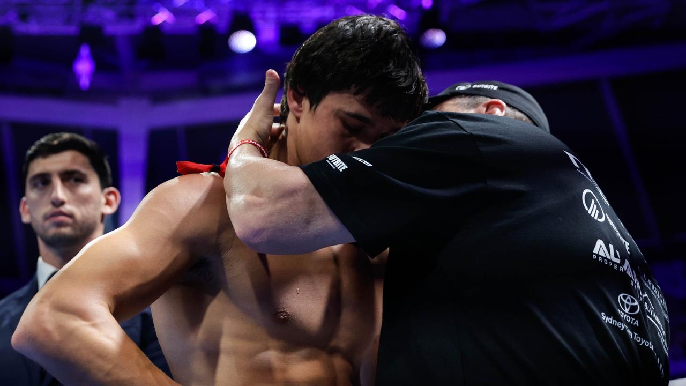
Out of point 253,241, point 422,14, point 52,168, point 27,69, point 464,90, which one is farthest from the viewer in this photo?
point 27,69

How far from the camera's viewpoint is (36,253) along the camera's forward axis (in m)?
6.75

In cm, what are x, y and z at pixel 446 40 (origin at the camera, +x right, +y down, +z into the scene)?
(108, -160, 659)

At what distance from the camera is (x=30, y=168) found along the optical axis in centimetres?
330

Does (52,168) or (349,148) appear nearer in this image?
(349,148)

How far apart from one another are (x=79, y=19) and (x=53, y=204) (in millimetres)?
3470

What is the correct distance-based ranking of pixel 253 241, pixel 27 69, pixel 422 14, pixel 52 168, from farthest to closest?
1. pixel 27 69
2. pixel 422 14
3. pixel 52 168
4. pixel 253 241

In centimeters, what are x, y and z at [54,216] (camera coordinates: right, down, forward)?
(-142, 12, 310)

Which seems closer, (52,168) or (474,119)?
(474,119)

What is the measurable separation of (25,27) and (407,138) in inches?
230

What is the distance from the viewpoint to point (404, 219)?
120 cm

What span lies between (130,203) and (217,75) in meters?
1.75

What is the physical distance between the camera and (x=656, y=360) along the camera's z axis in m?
1.34

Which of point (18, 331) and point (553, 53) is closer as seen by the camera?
point (18, 331)

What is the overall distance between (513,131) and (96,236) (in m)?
2.48

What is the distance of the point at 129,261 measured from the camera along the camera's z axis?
1.27m

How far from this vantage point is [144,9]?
5.83m

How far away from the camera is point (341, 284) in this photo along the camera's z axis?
1538 millimetres

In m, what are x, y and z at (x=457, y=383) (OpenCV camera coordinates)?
(0.23, 0.38, 1.24)

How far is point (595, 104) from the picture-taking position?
262 inches

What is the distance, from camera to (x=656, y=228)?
6273 millimetres

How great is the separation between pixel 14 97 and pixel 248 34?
9.43 feet

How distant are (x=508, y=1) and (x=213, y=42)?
312 centimetres
